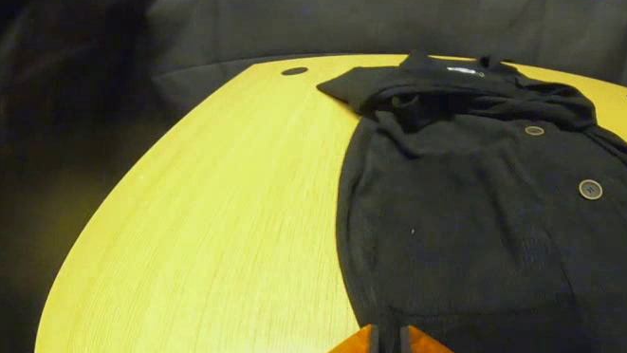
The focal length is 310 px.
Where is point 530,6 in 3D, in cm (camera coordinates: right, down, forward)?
(52.5, -56.8, 53.5)

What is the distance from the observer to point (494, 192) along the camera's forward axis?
0.183 metres

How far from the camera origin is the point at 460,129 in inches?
10.41

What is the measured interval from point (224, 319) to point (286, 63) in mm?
636

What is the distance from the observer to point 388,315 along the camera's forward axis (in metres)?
0.133

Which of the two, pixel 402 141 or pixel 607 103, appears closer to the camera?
pixel 402 141

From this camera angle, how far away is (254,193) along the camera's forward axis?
9.63 inches

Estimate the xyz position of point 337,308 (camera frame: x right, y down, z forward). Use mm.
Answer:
(10, 79, 146)

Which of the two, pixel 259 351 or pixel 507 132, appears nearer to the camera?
pixel 259 351

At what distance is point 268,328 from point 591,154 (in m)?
0.328

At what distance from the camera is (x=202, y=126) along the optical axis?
392mm

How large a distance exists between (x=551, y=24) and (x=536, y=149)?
72.7 centimetres

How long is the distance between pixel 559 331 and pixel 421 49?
0.809 metres

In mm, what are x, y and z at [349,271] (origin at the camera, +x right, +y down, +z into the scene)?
(19, 61, 161)

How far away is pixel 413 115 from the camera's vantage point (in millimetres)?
269

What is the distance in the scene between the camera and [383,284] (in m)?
0.150

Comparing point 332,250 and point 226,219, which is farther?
point 226,219

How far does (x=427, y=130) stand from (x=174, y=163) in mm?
273

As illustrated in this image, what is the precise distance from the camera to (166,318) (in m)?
0.155

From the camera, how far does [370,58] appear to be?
1.989 feet

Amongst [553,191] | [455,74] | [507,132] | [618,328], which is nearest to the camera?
[618,328]

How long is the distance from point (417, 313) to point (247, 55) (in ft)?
2.886

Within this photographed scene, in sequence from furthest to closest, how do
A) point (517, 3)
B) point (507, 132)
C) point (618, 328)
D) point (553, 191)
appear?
1. point (517, 3)
2. point (507, 132)
3. point (553, 191)
4. point (618, 328)
